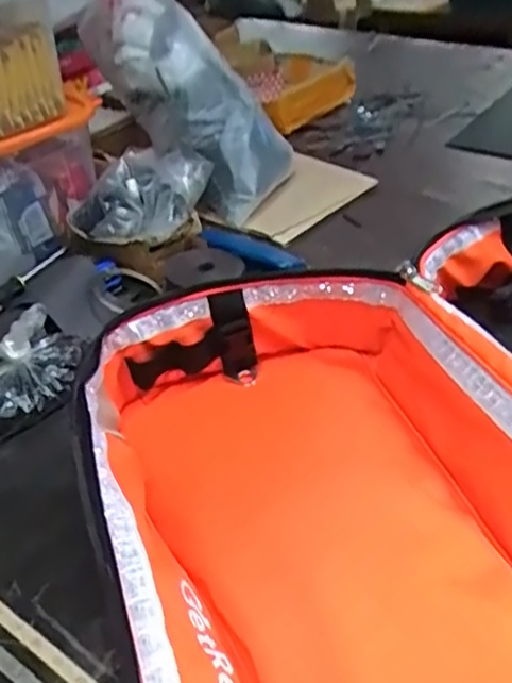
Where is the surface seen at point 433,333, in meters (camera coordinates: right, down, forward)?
(0.163, -0.007, 0.651)

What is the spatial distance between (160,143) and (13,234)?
9.73 inches

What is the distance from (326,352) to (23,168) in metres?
0.46

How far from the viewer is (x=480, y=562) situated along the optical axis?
520 mm

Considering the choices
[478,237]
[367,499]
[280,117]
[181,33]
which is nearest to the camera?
[367,499]

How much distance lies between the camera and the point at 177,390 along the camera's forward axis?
28.90 inches

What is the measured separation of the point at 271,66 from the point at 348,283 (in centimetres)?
73.6

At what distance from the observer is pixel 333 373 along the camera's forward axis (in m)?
0.73

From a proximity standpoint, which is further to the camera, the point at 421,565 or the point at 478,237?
the point at 478,237

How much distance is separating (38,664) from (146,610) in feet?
0.47

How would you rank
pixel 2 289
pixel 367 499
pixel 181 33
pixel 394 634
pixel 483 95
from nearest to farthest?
1. pixel 394 634
2. pixel 367 499
3. pixel 2 289
4. pixel 181 33
5. pixel 483 95

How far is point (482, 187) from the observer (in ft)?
3.48

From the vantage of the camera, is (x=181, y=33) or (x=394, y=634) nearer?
(x=394, y=634)

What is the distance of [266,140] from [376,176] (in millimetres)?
208

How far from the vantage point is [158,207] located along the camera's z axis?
0.89 metres

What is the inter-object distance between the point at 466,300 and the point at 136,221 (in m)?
0.41

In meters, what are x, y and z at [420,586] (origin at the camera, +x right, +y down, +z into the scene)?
(0.118, 0.176, 0.507)

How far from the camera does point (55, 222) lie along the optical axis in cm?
99.5

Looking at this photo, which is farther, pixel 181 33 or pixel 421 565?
pixel 181 33

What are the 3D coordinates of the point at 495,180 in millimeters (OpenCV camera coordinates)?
(361, -243, 1075)

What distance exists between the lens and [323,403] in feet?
2.20

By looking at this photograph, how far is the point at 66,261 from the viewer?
901mm

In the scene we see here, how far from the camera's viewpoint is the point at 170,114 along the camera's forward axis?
1.01m
